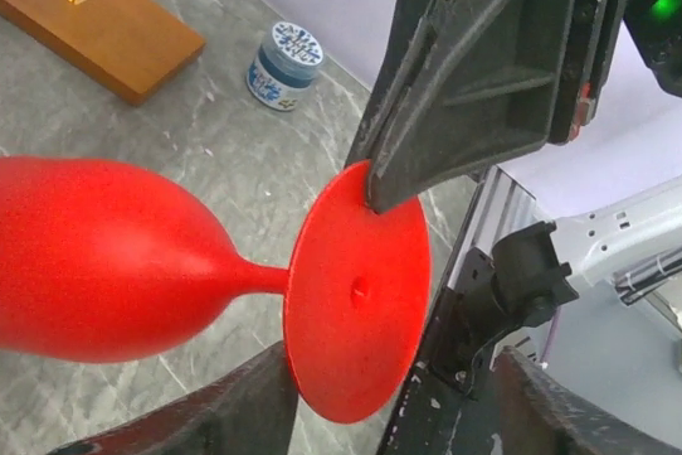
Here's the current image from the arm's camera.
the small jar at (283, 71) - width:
2.5 inches
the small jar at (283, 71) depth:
22.3 inches
